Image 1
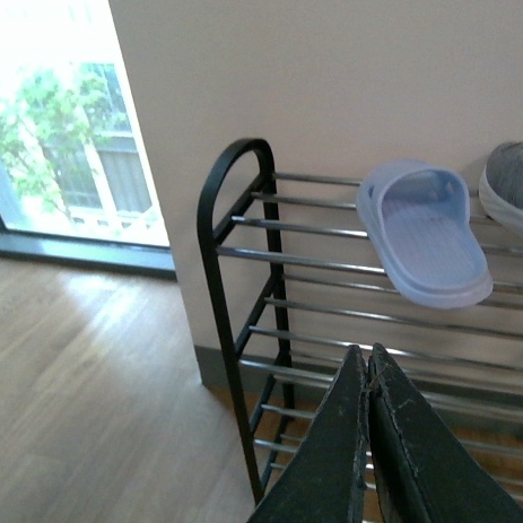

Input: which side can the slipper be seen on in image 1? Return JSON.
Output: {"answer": "right"}
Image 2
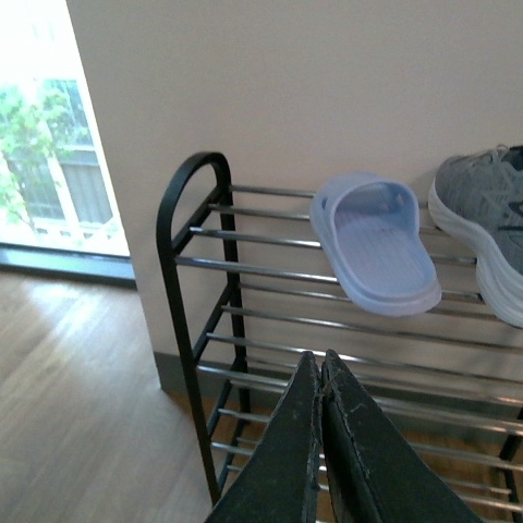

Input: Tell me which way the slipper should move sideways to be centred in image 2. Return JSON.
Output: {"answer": "left"}
